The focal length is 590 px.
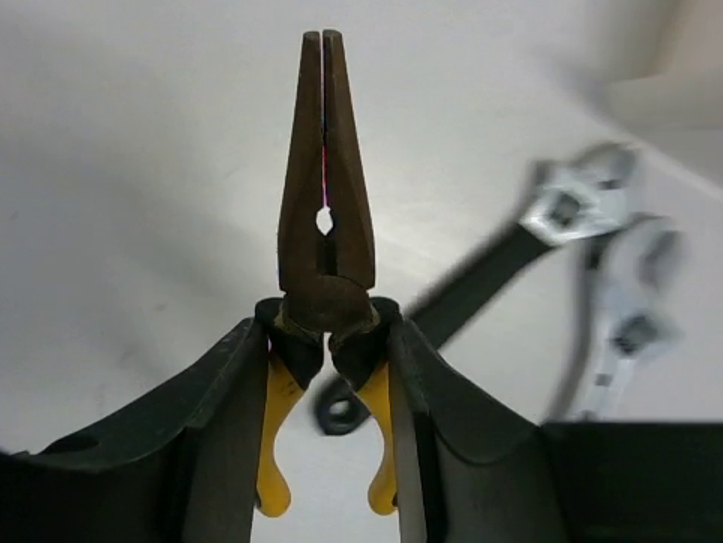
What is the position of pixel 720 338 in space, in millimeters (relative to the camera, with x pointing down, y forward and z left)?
(36, 317, -194)

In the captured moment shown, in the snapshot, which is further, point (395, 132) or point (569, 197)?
point (569, 197)

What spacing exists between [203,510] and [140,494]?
0.090ft

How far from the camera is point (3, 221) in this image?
20.4cm

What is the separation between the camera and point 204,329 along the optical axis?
0.23 metres

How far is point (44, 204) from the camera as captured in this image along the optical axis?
20.7 centimetres

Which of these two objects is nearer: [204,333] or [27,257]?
[27,257]

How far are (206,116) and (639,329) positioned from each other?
0.22 meters

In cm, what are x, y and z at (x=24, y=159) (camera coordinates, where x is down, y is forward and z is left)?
(-4.0, 20.3, 11.9)

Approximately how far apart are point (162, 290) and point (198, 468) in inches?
6.04

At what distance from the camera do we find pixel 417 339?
125 mm

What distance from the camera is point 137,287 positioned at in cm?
22.2

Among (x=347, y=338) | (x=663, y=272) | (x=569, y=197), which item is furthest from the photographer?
(x=663, y=272)

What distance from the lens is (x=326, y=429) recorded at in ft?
0.82

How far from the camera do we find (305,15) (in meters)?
0.23

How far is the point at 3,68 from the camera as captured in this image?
19.7cm

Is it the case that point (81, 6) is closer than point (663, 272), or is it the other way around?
point (81, 6)

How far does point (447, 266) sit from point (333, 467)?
0.10m

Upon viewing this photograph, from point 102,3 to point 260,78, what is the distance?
0.197ft

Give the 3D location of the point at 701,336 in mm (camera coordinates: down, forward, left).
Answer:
(35, 313, -181)

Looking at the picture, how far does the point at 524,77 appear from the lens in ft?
0.85

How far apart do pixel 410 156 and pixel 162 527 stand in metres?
0.20

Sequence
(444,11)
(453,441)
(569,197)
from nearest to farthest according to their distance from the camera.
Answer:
(453,441)
(444,11)
(569,197)
